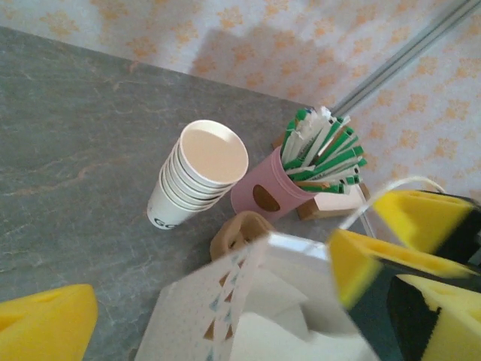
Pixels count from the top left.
[request] From the tips of the fingers, how far is it to the pink cup?
A. 0.405 m
B. 0.776 m
[reply] A
